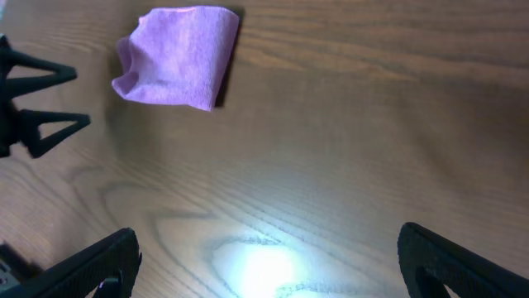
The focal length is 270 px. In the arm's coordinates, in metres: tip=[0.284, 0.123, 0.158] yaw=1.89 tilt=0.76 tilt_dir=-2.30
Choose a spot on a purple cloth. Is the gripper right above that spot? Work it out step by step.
Purple cloth: at (175, 50)
Spot straight below the gripper: (342, 221)
Offset right in the picture ≈ -0.189 m
Offset up in the picture ≈ 0.203 m
Picture right, in the arm's axes = (cos(yaw), sin(yaw)) = (cos(1.89), sin(1.89)) = (-0.314, 0.949)
Picture up, in the arm's axes = (-sin(yaw), cos(yaw)) = (-0.949, -0.314)
Move = offset right × picture right + offset up × picture up = -0.189 × (-0.314, 0.949) + 0.203 × (-0.949, -0.314) = (-0.133, -0.243) m
New position = tip + move = (0.284, 0.123) + (-0.133, -0.243) = (0.151, -0.120) m
Distance to move = √((-0.133)² + (-0.243)²) = 0.277 m
Lined up (within 0.02 m)? 0.277 ≥ 0.02, so no
